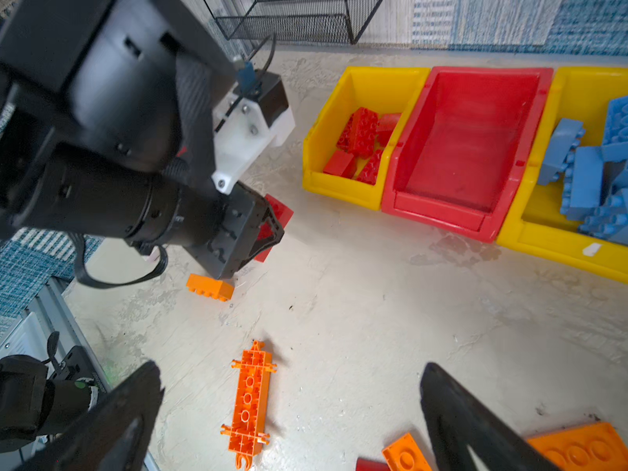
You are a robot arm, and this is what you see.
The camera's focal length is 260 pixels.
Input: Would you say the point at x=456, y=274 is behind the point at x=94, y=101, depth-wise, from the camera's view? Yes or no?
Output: Yes
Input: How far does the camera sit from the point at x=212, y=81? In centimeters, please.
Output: 10.9 centimeters
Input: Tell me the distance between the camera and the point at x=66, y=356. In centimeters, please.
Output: 42.0 centimeters
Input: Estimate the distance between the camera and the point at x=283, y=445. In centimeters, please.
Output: 29.2 centimeters
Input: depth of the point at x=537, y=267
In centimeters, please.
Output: 30.2 centimeters
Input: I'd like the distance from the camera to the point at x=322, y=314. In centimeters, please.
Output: 34.3 centimeters
